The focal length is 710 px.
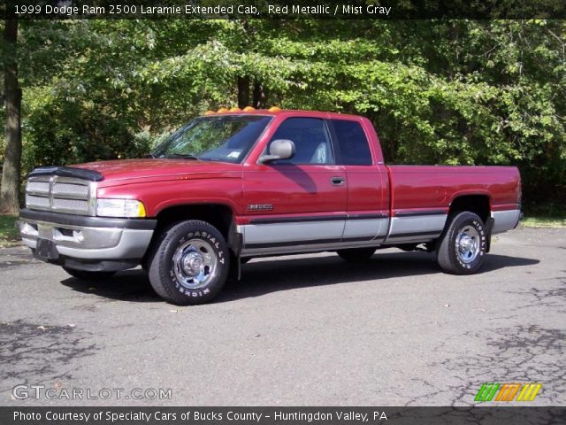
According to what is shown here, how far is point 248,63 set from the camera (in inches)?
562

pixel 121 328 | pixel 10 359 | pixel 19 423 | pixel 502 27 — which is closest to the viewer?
pixel 19 423

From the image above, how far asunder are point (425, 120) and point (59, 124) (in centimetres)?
935

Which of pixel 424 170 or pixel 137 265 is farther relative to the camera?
pixel 424 170

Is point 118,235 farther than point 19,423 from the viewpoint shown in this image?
Yes

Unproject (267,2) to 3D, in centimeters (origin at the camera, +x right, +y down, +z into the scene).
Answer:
(-35, -478, 1611)

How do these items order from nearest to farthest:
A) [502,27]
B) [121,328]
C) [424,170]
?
[121,328] < [424,170] < [502,27]

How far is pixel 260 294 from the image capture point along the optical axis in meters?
7.80

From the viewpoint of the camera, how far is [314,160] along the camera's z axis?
8070mm

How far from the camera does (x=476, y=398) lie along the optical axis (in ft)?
15.4

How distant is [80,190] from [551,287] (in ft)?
18.7

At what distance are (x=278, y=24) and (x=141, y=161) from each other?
993cm

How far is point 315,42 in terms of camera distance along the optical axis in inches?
635

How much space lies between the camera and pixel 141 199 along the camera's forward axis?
659 centimetres

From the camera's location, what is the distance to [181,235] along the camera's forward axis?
6.91 m

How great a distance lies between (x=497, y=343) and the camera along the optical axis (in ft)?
19.8

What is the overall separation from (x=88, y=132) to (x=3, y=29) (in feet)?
10.6

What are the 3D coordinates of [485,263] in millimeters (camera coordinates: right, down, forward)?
(3104, 778, 10836)

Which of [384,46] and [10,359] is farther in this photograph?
[384,46]

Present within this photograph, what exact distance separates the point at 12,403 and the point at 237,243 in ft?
10.9

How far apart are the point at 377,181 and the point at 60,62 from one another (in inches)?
342

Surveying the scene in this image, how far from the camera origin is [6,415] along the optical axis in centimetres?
412

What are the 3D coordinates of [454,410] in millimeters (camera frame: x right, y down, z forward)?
(1077, 1244, 4457)
